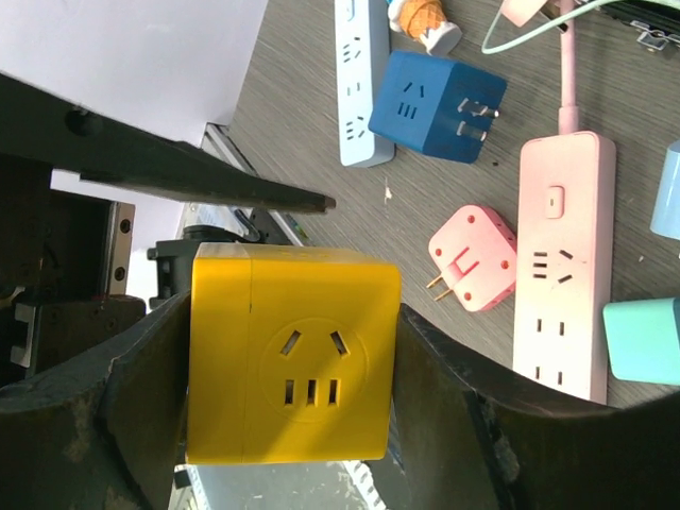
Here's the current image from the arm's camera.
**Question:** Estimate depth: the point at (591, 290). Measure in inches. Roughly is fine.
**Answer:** approximately 10 in

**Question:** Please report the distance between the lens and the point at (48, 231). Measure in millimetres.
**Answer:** approximately 159 mm

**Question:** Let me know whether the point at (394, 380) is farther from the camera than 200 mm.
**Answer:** nope

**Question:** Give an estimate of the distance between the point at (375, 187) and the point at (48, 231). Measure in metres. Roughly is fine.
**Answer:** approximately 0.30 m

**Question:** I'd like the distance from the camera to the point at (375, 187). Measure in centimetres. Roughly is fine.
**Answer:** approximately 42 cm

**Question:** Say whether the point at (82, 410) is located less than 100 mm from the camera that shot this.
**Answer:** yep

